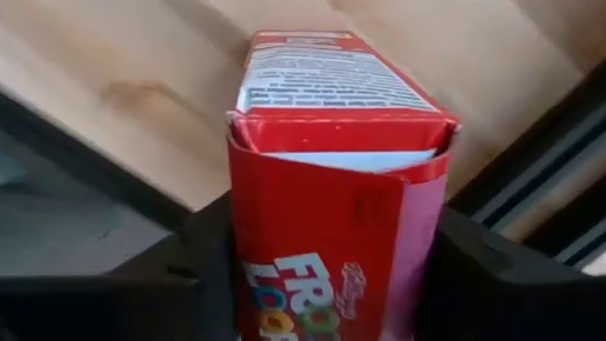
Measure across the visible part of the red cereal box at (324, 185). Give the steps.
True size ~ 3.8 cm
Endpoints: (233, 185), (444, 185)
Size in the image = 444 - 233 = 211 px
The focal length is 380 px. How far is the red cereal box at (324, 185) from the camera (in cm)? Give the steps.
Depth = focal length * true size / size in the image = 380 * 3.8 / 211 = 6.8 cm
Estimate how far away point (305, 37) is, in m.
0.15
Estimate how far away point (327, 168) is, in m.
0.07
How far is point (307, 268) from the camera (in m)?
0.07
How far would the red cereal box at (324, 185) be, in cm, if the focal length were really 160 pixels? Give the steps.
Depth = focal length * true size / size in the image = 160 * 3.8 / 211 = 2.9 cm
